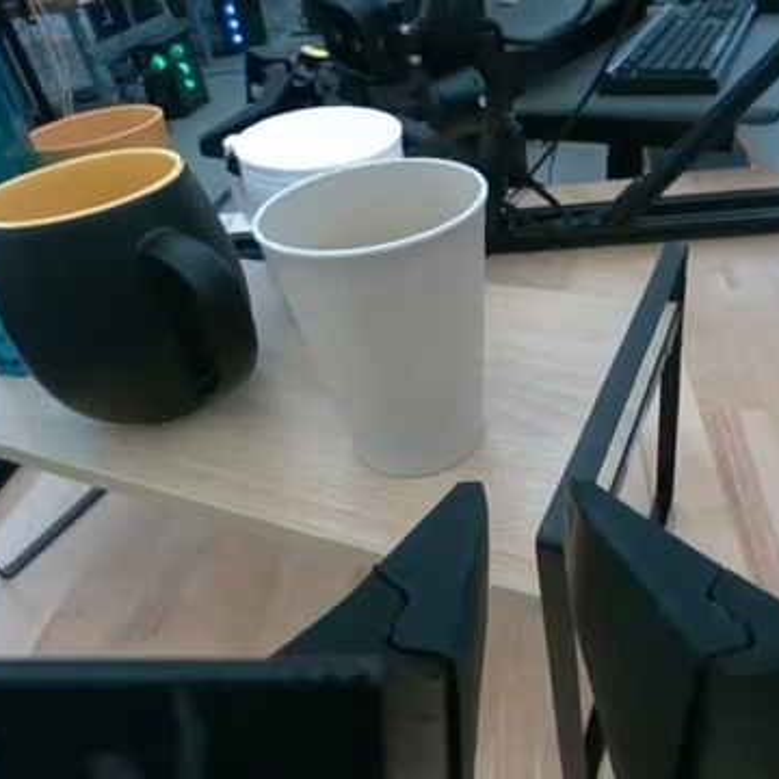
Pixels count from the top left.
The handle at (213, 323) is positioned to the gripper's left.
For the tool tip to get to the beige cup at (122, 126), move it 8.5 inches left, 2.6 inches up and 13.9 inches forward.
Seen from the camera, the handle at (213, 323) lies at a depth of 10.9 inches.
